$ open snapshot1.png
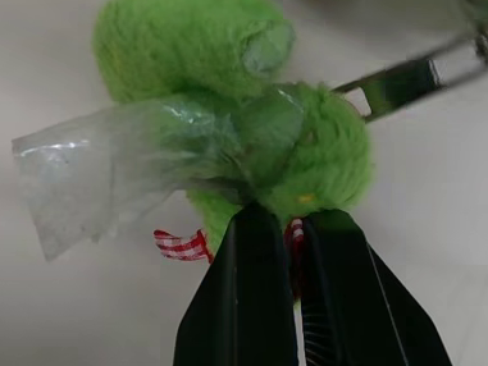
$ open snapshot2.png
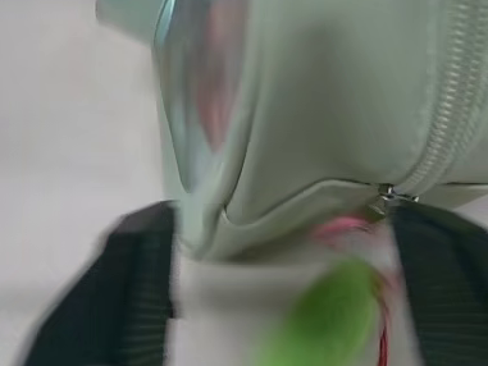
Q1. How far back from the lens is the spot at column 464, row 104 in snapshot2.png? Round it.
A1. Looks like 9 centimetres.

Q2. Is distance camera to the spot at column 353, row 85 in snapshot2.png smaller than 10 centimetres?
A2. yep

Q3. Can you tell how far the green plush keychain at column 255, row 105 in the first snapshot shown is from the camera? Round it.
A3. Estimated at 9 centimetres.

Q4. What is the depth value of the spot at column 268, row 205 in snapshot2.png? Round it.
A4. Somewhere near 11 centimetres.

